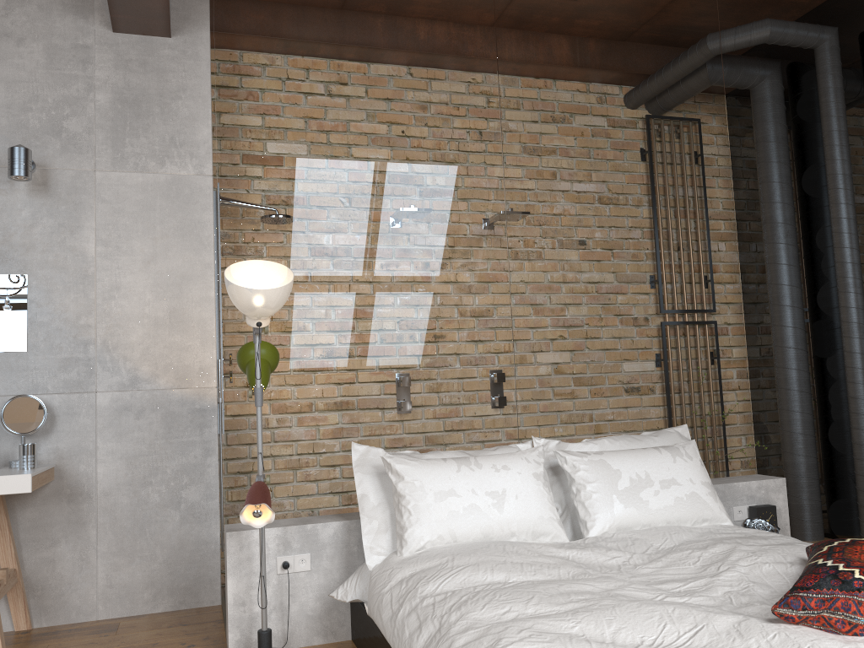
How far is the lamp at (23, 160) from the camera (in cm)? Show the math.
Endpoints: (21, 145), (21, 180)
Physical size ≈ 17.2 cm
Size in the image = 180 − 145 = 35 px
Focal length ≈ 750 px
Depth = focal length × physical size / size in the image = 750 × 17.2 / 35 = 368.6 cm
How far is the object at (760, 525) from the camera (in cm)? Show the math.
Endpoints: (742, 522), (779, 528)
Physical size ≈ 17.7 cm
Size in the image = √((779 − 742)² + (528 − 522)²) = 37 px
Depth = focal length × physical size / size in the image = 750 × 17.7 / 37 = 358.8 cm
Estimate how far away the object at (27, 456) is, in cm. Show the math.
Endpoints: (26, 442), (27, 470)
Physical size ≈ 12.2 cm
Size in the image = √((27 − 26)² + (470 − 442)²) = 28 px
Depth = focal length × physical size / size in the image = 750 × 12.2 / 28 = 326.8 cm
